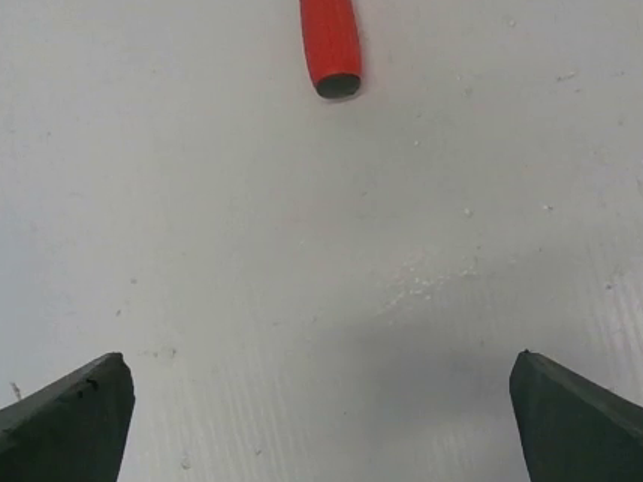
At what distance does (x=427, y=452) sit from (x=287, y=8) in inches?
7.92

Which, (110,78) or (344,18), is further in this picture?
(110,78)

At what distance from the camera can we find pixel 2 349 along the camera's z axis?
1.061 ft

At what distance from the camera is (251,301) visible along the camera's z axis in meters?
0.283

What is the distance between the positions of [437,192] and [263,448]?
0.424ft

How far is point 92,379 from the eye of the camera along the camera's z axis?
125 millimetres

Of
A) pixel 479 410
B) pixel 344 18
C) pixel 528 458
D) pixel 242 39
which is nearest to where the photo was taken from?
pixel 528 458

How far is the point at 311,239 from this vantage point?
0.911 ft

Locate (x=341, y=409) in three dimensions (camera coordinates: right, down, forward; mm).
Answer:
(8, 69, 262)

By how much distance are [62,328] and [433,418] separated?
183mm

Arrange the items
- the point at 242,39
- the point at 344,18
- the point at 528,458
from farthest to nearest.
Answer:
1. the point at 242,39
2. the point at 344,18
3. the point at 528,458

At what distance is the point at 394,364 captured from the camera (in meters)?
0.258

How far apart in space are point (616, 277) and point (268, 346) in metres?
0.141

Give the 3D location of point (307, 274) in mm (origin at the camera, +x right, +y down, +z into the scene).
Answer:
(-6, 14, 276)

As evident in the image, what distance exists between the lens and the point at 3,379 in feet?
1.051

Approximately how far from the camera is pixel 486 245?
0.253 metres

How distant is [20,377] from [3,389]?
12 mm

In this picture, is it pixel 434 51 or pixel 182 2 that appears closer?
pixel 434 51

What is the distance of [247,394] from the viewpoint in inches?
10.91

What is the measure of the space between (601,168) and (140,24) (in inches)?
8.77

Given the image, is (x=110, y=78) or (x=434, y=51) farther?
(x=110, y=78)

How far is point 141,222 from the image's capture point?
0.307m

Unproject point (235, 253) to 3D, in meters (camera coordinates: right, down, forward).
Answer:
(-0.038, 0.006, 0.289)
